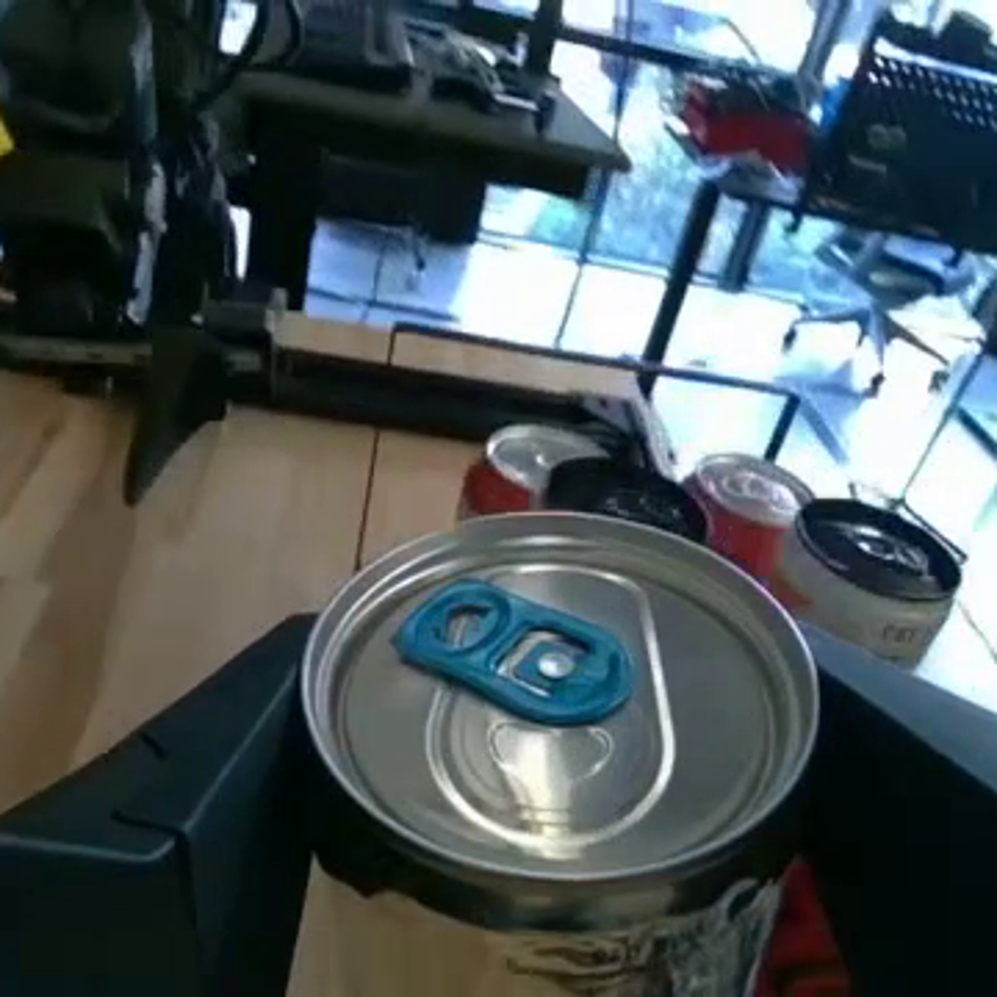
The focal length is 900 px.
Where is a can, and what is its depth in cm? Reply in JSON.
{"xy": [865, 580], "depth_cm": 28.1}
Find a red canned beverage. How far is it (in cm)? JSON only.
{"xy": [527, 447], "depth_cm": 37.0}
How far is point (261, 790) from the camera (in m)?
0.064
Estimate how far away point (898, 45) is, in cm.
200.7
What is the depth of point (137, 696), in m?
0.435
